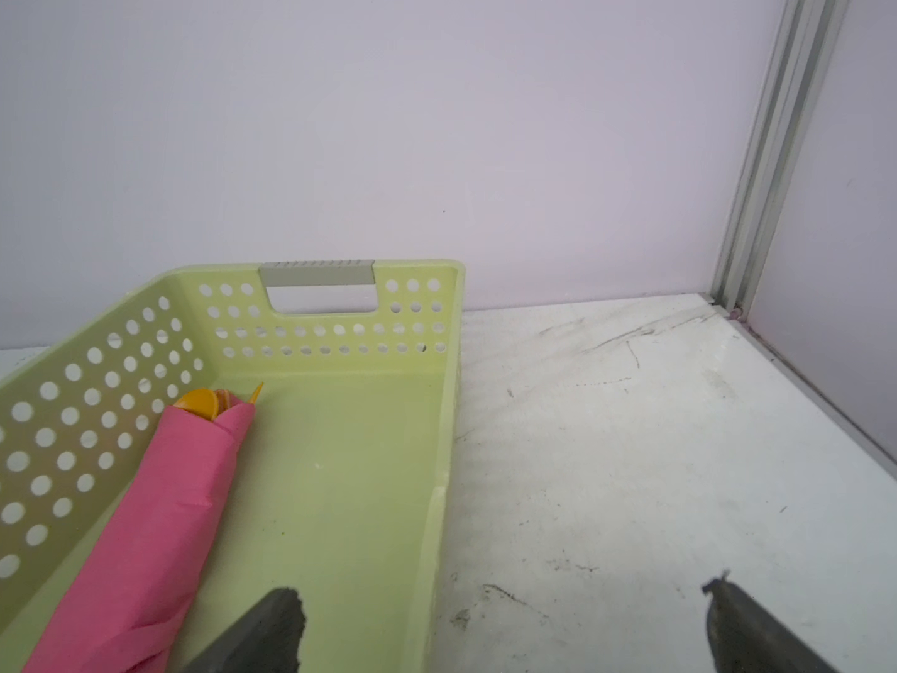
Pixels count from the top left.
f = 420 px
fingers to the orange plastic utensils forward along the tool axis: 17 cm
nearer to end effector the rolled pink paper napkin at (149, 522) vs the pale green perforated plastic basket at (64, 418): the rolled pink paper napkin
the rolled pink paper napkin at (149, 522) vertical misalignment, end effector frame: 6 cm down
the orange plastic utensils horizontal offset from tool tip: 18 cm left
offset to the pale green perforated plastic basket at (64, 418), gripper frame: 22 cm left; 3 cm down; 12 cm forward
